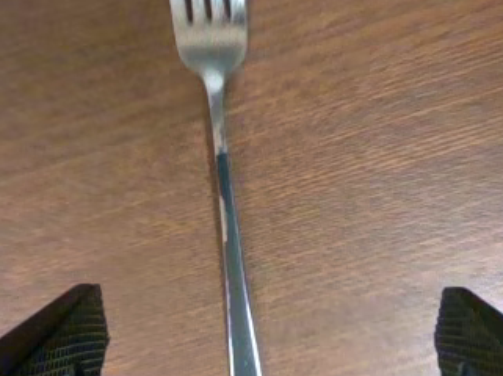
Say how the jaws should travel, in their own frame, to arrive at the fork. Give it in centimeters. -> 1.8 centimetres left; 2.8 centimetres up; 9.8 centimetres forward
